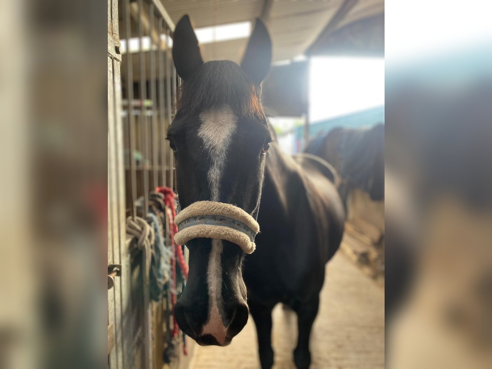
The red rope at (173, 249) sits 108.0 cm from the camera.
